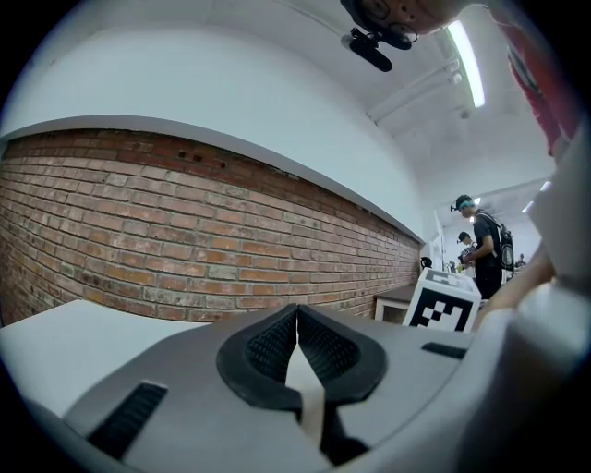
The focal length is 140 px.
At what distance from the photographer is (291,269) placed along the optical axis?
68.5cm

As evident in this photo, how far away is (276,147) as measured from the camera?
0.58 meters

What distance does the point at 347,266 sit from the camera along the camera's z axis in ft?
3.00

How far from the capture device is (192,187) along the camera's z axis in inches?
19.47

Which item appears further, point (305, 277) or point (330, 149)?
point (330, 149)

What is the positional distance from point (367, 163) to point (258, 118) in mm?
935

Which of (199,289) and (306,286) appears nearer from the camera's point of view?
(199,289)

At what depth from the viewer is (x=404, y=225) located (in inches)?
52.57

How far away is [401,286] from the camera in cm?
144.6

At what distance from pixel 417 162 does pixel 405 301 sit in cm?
324.3

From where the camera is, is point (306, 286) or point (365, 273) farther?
point (365, 273)

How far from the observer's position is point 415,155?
7.140 ft

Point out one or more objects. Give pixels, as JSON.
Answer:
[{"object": "person", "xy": [488, 250]}]

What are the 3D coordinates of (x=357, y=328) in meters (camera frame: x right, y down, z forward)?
(0.034, 0.050, 0.064)

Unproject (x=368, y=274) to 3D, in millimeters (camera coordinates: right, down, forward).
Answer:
(605, 318, 1048)

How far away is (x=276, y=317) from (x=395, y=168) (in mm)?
2175

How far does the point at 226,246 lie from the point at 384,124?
2.86m

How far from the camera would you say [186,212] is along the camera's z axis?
476 millimetres
